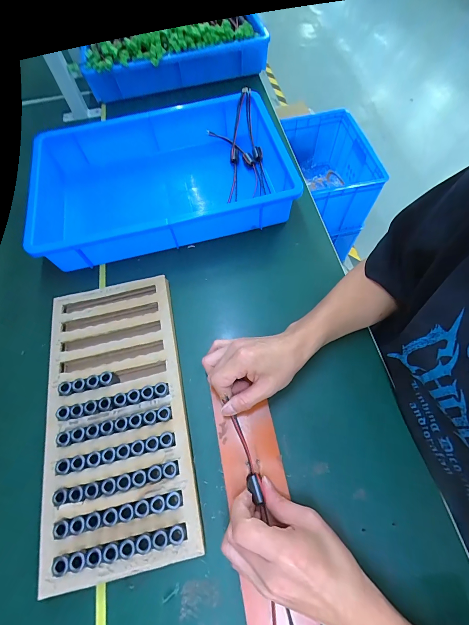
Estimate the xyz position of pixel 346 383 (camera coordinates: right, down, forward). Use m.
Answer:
(0.149, 0.095, 0.389)

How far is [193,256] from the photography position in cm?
49.5

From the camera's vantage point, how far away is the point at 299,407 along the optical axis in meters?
0.383

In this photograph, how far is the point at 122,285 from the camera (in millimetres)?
453

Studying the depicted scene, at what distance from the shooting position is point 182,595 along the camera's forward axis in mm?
313

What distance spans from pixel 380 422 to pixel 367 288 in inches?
6.90

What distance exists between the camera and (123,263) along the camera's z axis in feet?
1.634

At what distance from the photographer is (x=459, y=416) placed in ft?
0.897

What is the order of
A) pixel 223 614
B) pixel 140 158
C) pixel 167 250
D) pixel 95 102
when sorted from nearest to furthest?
pixel 223 614, pixel 167 250, pixel 140 158, pixel 95 102

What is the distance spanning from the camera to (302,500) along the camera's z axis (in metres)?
0.344

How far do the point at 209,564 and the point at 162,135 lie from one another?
666 mm

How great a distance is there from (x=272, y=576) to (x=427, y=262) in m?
0.335

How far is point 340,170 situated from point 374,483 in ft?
3.423

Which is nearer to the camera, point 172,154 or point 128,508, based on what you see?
point 128,508

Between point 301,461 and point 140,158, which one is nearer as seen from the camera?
point 301,461

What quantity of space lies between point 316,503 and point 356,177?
1032mm

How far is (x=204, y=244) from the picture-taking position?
19.84 inches

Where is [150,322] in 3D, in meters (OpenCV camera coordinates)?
(-0.122, 0.015, 0.426)

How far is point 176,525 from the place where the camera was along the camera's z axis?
1.032 feet

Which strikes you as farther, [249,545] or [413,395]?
[413,395]

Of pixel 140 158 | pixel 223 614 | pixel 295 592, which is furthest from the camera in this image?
pixel 140 158

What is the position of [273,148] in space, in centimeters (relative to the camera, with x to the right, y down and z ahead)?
(6.3, -26.7, 47.6)

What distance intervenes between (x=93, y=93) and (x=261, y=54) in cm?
36.4
